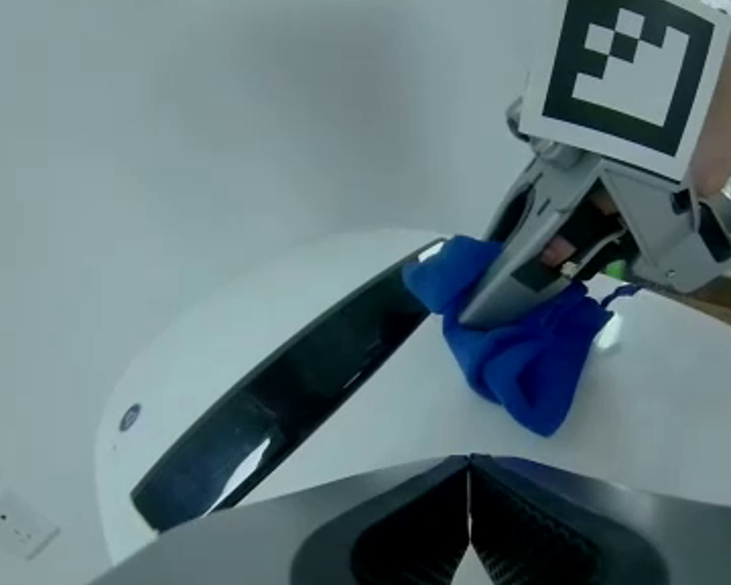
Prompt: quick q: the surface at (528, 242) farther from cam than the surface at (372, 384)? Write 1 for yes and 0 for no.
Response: 0

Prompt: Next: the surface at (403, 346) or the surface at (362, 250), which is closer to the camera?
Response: the surface at (403, 346)

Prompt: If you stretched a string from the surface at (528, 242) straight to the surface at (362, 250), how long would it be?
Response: about 18.7cm

